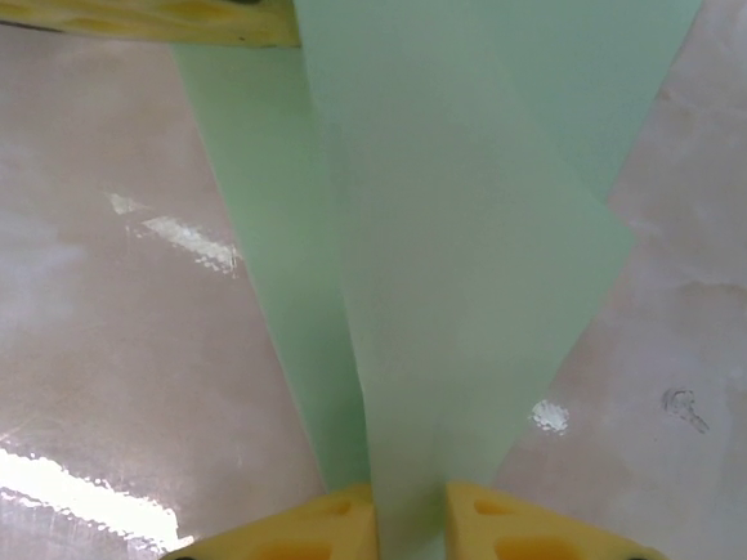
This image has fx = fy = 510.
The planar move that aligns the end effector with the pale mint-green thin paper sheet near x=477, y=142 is 0 inches to the right and 2 inches up.
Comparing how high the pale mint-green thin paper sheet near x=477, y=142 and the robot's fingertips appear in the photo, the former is higher.
